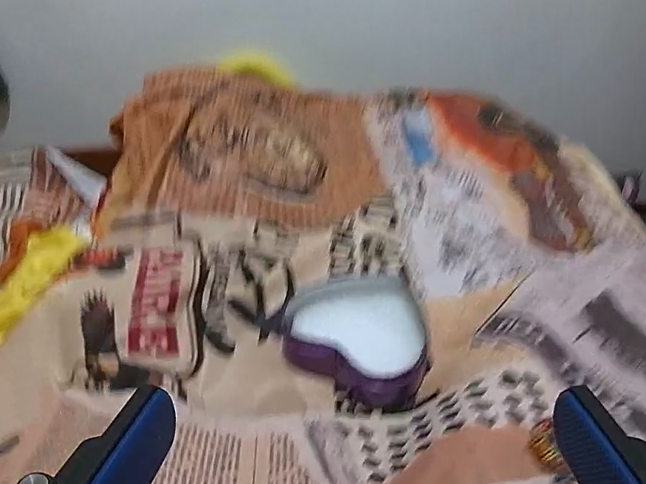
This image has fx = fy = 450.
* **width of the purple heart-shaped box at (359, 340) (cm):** 9.4
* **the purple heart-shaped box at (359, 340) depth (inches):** 11.6
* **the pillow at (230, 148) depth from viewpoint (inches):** 21.9
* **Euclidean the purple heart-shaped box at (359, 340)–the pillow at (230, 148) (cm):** 36.8
